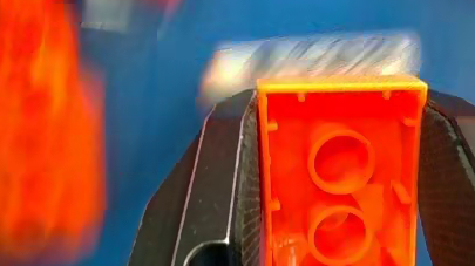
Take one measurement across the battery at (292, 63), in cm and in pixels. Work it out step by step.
Physical size ≈ 5.8 cm
Edge pixels: (202, 78), (419, 43)
Apparent size = sqrt((419 - 202)^2 + (78 - 43)^2) = 220 px
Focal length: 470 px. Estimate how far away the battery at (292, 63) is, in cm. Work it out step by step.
Distance = focal length * physical size / apparent size = 470 * 5.8 / 220 = 12.4 cm
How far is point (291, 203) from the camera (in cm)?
9.2
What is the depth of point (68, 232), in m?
0.100
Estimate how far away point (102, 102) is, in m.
0.117
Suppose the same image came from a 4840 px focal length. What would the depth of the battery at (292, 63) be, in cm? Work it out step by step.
Distance = focal length * physical size / apparent size = 4840 * 5.8 / 220 = 127.6 cm
